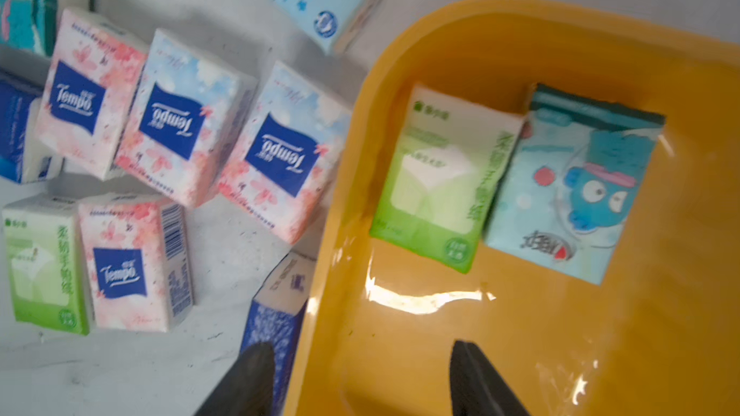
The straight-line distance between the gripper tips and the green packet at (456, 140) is 9.5 cm.
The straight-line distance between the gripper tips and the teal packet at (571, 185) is 11.4 cm.
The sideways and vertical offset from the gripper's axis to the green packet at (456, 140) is 4.0 cm right and 2.3 cm up.
